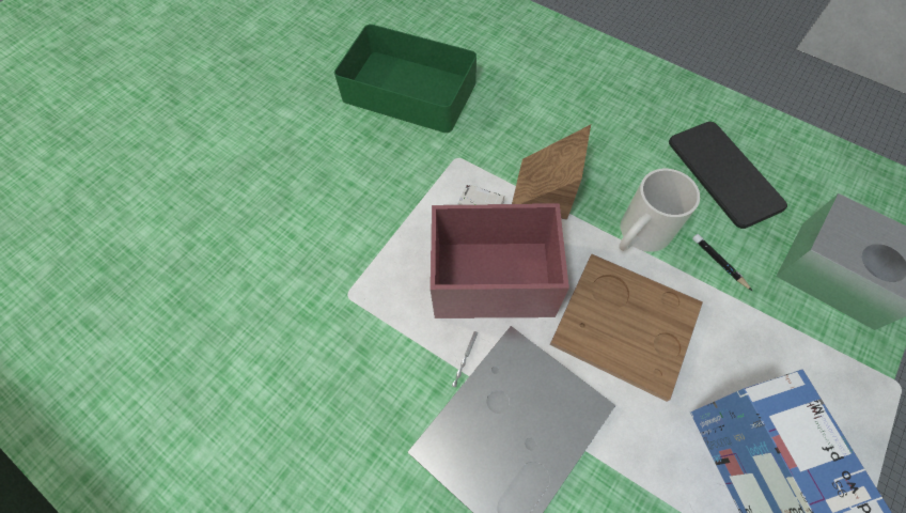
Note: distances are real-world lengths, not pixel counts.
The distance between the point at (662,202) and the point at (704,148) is 12.7 centimetres.
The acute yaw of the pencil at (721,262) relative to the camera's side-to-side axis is 55 degrees.
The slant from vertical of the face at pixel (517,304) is 0 degrees.
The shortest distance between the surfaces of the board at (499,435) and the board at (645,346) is 1.2 centimetres.
